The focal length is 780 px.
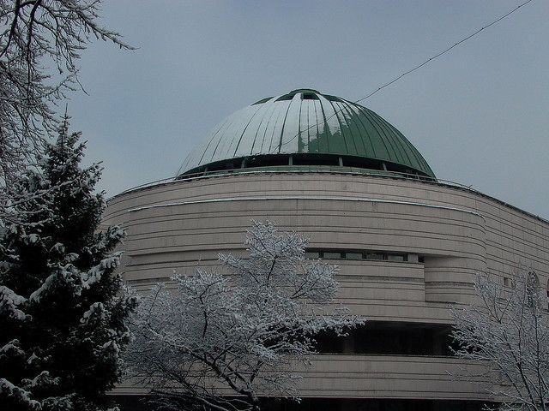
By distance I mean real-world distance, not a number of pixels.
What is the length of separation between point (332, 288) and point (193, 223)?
43.3 ft

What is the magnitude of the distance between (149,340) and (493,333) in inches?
439

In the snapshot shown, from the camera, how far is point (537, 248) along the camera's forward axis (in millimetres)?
43656

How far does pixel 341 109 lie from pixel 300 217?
13.7 metres

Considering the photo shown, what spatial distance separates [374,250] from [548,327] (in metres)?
9.09

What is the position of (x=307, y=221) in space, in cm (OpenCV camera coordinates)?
(148, 71, 3512)

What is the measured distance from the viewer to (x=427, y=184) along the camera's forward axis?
3866 centimetres

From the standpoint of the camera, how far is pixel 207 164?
4431 centimetres

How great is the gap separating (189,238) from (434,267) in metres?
11.5

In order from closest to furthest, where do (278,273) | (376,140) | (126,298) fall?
(126,298) → (278,273) → (376,140)

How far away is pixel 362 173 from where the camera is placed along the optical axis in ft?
127

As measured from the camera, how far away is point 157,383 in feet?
84.5

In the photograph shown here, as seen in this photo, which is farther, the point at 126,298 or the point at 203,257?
the point at 203,257

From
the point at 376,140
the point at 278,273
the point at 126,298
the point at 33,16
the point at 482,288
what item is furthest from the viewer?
the point at 376,140

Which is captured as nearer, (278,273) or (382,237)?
(278,273)

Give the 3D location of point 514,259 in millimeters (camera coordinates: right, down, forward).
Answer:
(12745, 2850, 41625)

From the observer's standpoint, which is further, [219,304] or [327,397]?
[327,397]

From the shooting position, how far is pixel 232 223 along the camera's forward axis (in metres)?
35.3

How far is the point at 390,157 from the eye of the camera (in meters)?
43.9

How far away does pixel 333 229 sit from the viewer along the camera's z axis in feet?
115

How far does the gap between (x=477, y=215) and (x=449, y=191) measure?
1.83 meters

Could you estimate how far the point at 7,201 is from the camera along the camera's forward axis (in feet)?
32.2

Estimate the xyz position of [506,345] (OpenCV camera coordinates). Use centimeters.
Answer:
(748, 452, 2525)
